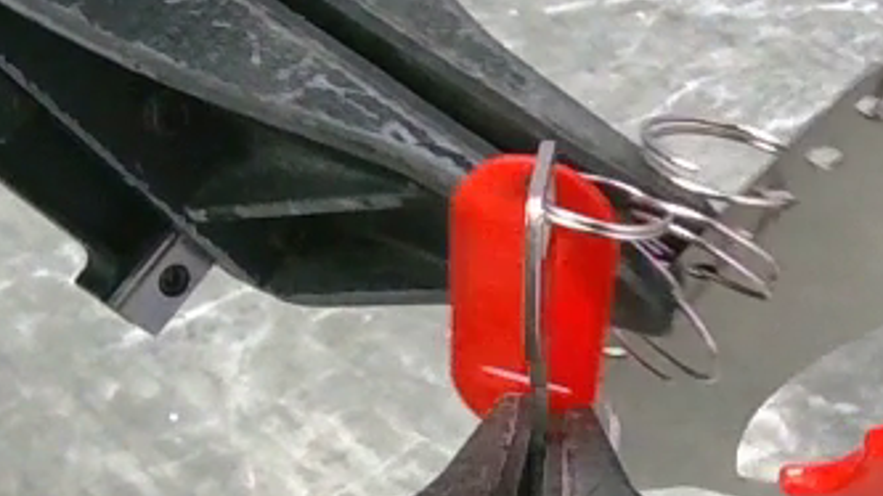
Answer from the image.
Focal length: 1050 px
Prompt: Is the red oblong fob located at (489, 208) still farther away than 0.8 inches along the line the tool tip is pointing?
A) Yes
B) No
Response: B) No

